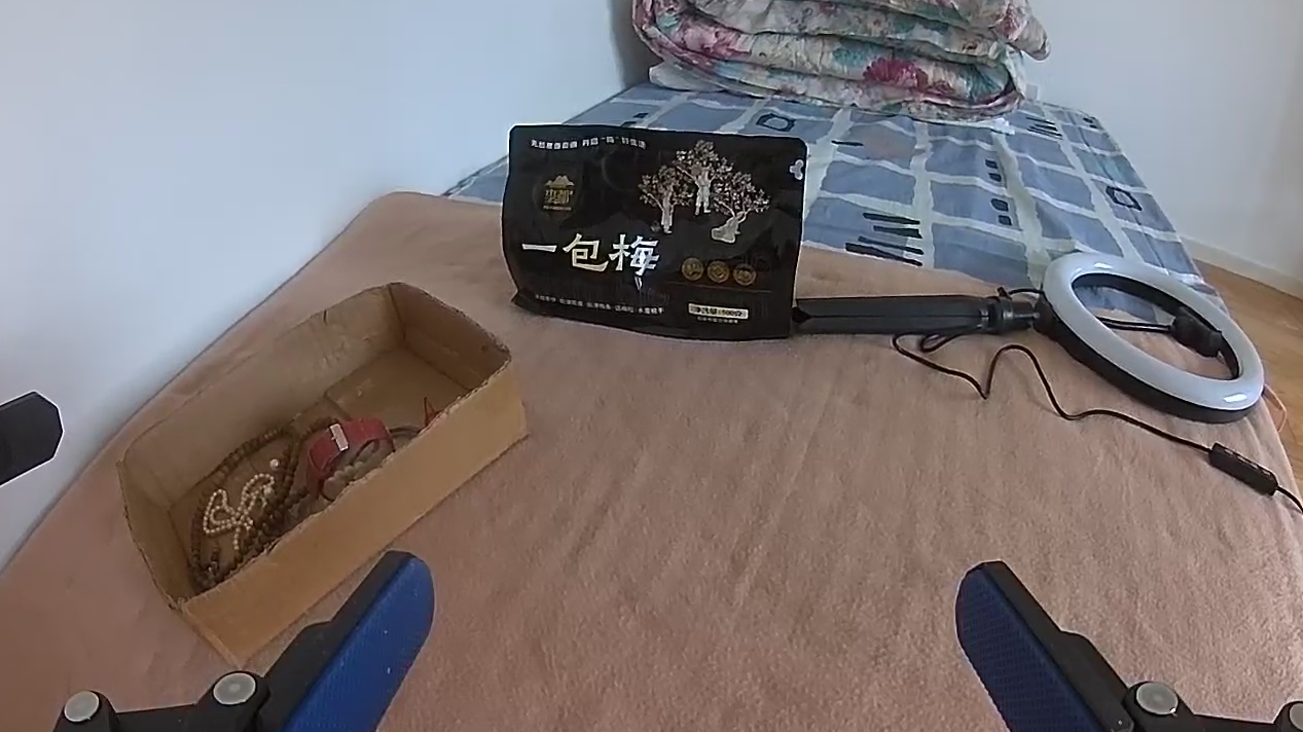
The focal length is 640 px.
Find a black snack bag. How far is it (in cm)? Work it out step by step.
Pixel: (623, 226)
Edge pixels: (644, 330), (657, 129)
Size in pixels = √((657 − 644)² + (330 − 129)²) = 201 px
True size ≈ 15.8 cm
Distance = focal length × true size / size in pixels = 640 × 15.8 / 201 = 50.3 cm
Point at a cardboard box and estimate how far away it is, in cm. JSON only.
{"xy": [389, 352], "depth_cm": 47.2}
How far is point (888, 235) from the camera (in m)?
0.660
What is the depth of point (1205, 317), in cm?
50.3
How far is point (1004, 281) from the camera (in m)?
0.584
